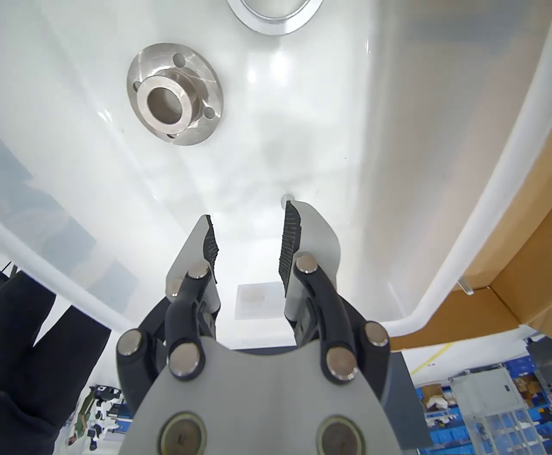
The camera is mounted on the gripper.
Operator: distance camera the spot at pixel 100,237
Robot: around 22 centimetres
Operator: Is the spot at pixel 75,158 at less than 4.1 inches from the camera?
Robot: no
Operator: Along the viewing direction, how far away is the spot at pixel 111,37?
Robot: around 11 centimetres
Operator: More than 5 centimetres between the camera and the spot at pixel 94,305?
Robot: yes
